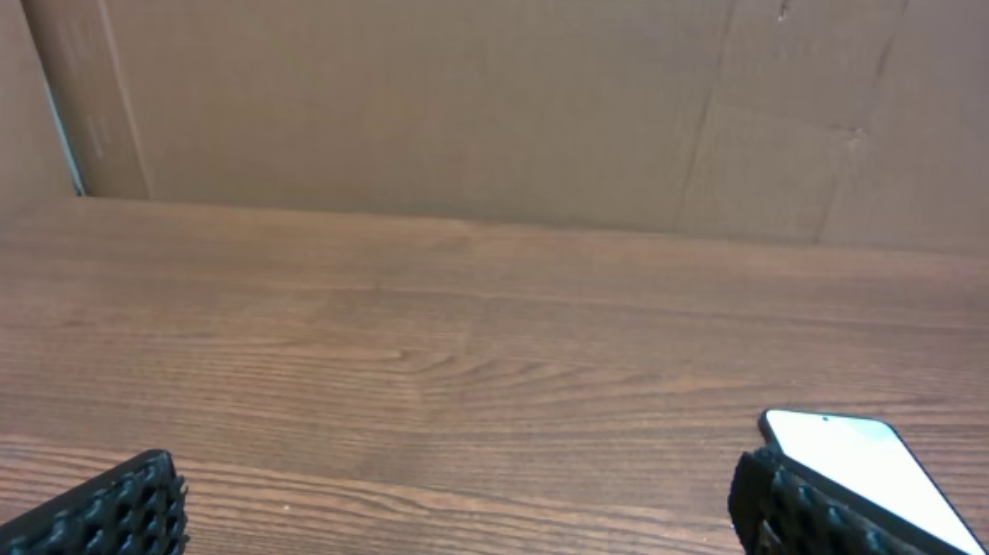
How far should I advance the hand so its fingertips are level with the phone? Something like 17.6 cm.
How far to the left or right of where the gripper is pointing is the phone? My estimate is 23.7 cm right.
